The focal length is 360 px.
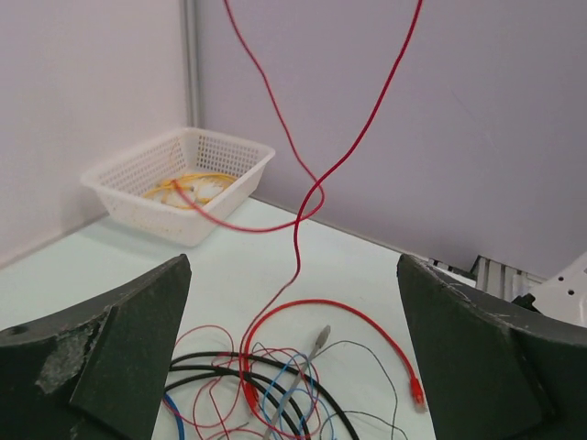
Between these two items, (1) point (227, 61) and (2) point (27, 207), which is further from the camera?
(1) point (227, 61)

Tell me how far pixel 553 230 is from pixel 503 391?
2.373 feet

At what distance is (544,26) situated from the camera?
530 millimetres

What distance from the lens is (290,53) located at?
2.382ft

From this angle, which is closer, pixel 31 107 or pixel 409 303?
pixel 409 303

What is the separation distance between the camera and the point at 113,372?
8.7 cm

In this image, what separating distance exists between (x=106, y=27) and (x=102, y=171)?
0.259 metres

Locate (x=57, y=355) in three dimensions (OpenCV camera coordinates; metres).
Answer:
(-0.045, 0.025, 0.067)

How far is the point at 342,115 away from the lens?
736 millimetres

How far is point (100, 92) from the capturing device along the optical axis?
662mm

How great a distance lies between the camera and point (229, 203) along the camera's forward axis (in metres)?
0.709

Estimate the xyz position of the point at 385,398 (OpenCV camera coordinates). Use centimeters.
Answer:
(11.5, 22.7, 45.9)

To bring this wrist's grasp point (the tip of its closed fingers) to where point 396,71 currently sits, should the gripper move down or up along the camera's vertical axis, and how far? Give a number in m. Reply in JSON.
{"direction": "up", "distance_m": 0.293}

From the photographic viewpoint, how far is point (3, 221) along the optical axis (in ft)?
1.918

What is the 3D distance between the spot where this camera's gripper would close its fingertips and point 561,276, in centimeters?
38.6

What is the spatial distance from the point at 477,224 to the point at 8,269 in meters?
0.843

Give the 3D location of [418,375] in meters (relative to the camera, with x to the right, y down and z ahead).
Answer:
(0.168, 0.210, 0.490)

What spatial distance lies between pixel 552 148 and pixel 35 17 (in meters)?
0.844

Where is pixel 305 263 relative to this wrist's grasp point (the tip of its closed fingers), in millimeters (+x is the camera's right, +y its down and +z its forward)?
(19, 58, 515)

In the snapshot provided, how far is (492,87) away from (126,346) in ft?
2.216

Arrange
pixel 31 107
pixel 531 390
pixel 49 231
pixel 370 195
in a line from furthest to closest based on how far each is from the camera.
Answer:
pixel 370 195
pixel 49 231
pixel 31 107
pixel 531 390

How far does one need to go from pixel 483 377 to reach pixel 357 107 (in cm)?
69.1

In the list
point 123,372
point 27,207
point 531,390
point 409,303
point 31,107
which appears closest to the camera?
point 531,390

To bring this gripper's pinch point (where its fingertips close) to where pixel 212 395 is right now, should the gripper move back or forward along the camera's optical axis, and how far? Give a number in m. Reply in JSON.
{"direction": "forward", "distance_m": 0.287}

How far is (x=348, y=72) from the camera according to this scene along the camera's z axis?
69.1 centimetres

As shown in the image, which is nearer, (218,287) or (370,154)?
(218,287)

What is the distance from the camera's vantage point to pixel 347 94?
2.337 ft
